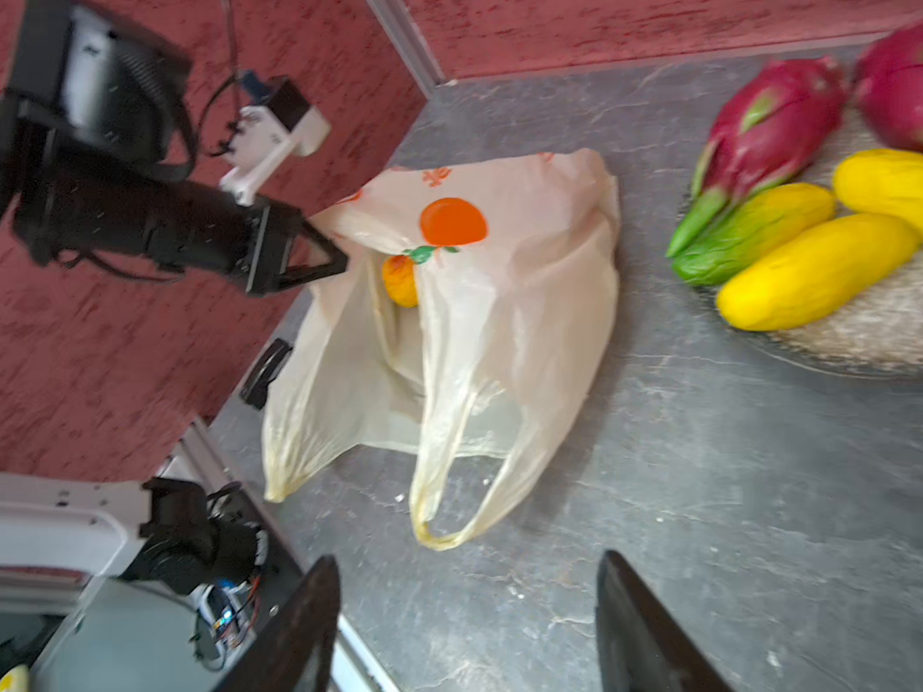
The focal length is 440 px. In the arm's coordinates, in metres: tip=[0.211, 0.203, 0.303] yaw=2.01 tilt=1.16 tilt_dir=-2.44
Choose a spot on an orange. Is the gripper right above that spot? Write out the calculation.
Orange: at (400, 280)
Spot straight below the gripper: (681, 646)
Gap right in the picture ≈ -0.191 m
Gap up in the picture ≈ 0.309 m
Picture right, in the arm's axes = (cos(yaw), sin(yaw)) = (cos(2.01), sin(2.01)) = (-0.425, 0.905)
Picture up, in the arm's axes = (-sin(yaw), cos(yaw)) = (-0.905, -0.425)
Move = gap right × picture right + gap up × picture up = -0.191 × (-0.425, 0.905) + 0.309 × (-0.905, -0.425) = (-0.198, -0.304) m
Target = tip + move = (0.211, 0.203) + (-0.198, -0.304) = (0.013, -0.101) m
Distance to move = √((-0.198)² + (-0.304)²) = 0.363 m
Lined up (within 0.02 m)? 0.363 ≥ 0.02, so no
